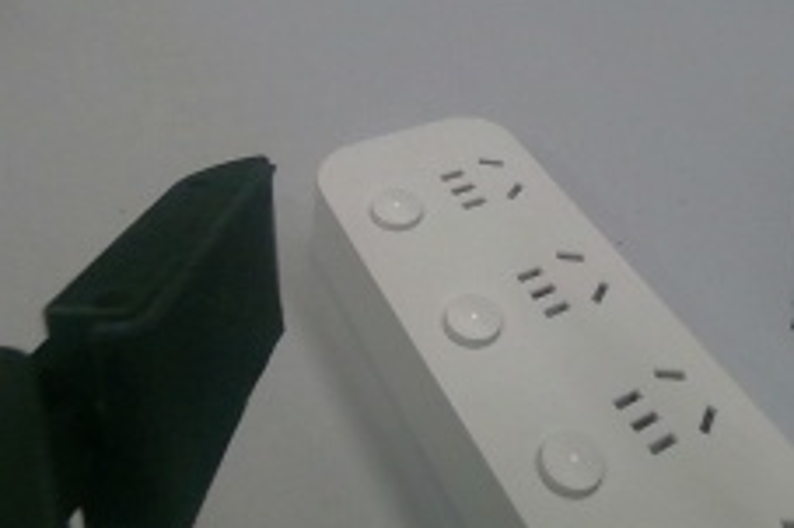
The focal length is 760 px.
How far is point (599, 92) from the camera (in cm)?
33.0
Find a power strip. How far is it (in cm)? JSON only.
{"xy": [613, 463], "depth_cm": 16.7}
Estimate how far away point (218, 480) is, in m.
0.184
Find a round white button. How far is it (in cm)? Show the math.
Location: (568, 459)
Endpoints: (545, 440), (592, 487)
Span in pixels = sqrt((592 - 545)^2 + (487 - 440)^2) = 66 px
Physical span ≈ 1.4 cm
Depth = focal length * physical span / span in pixels = 760 * 1.4 / 66 = 16.1 cm
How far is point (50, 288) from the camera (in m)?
0.216
